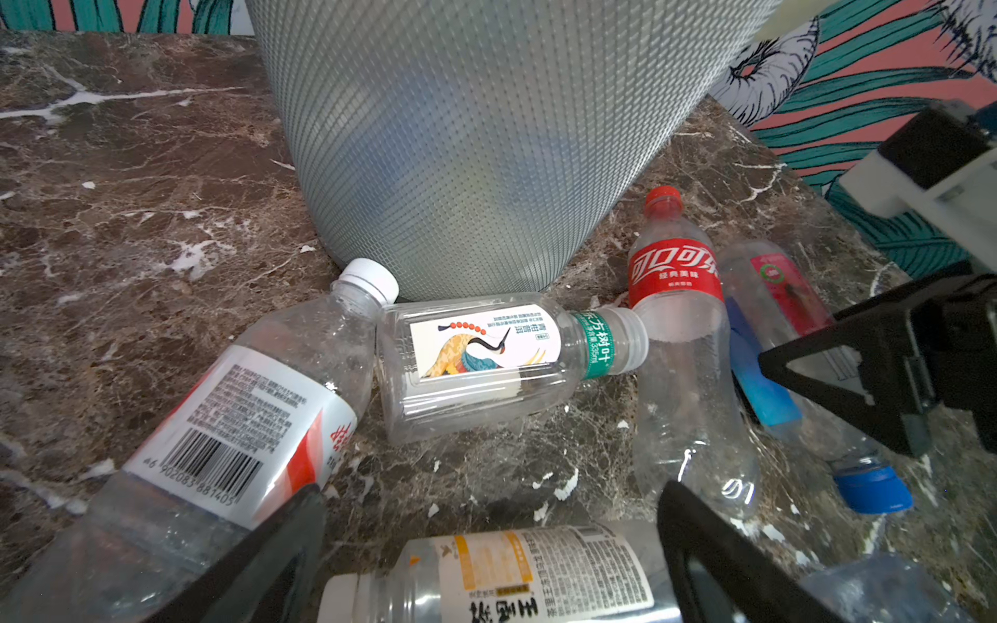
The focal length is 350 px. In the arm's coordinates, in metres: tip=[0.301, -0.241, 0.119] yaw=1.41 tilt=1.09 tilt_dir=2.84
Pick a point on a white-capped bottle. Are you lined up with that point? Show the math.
White-capped bottle: pixel (486, 360)
Going straight down, the gripper lands at: (430, 530)
Offset right in the picture ≈ 0.012 m
Offset up in the picture ≈ 0.062 m
Picture right, in the arm's axes = (cos(yaw), sin(yaw)) = (cos(1.41), sin(1.41)) = (0.160, 0.987)
Picture up, in the arm's axes = (-sin(yaw), cos(yaw)) = (-0.987, 0.160)
Move = offset right × picture right + offset up × picture up = 0.012 × (0.160, 0.987) + 0.062 × (-0.987, 0.160) = (-0.059, 0.022) m
Goal = tip + move = (0.301, -0.241) + (-0.059, 0.022) = (0.242, -0.219) m
Length of the move = √((-0.059)² + 0.022²) = 0.063 m
Lined up (within 0.02 m)? 0.063 ≥ 0.02, so no
